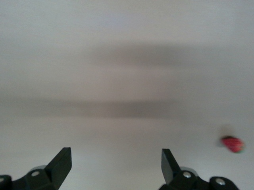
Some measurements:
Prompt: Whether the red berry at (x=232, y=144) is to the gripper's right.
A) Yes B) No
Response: A)

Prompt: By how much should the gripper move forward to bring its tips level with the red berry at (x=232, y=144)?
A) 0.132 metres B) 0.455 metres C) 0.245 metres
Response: A)

